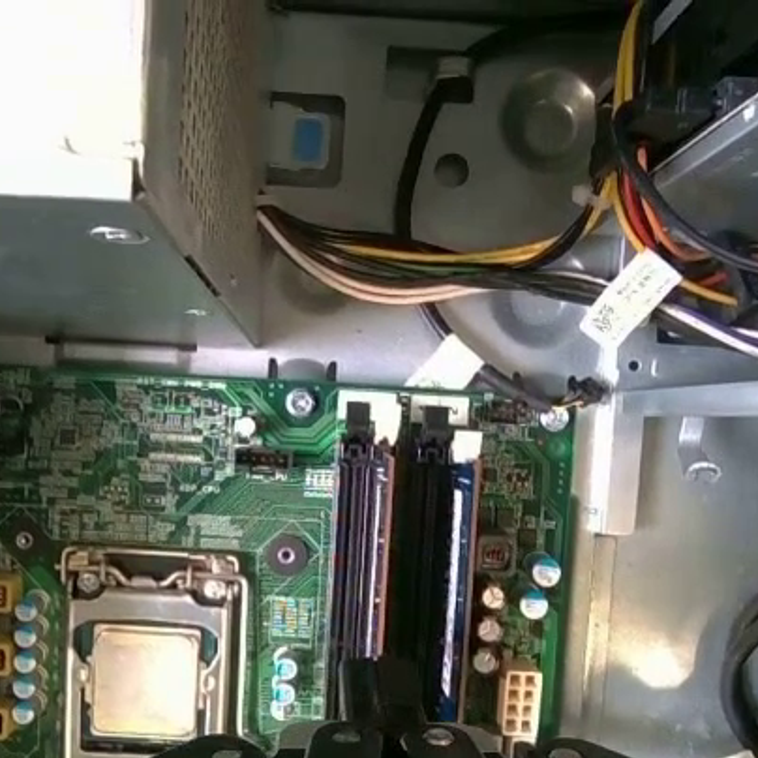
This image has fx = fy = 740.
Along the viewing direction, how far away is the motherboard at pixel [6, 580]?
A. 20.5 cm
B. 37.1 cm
A

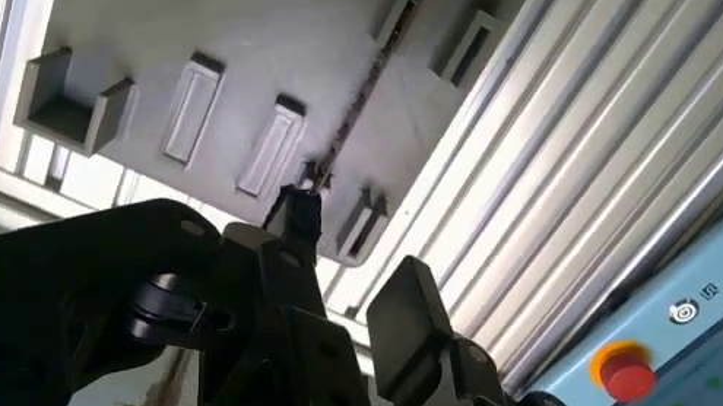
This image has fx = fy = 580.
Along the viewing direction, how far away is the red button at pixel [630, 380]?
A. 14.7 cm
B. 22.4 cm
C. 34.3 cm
C

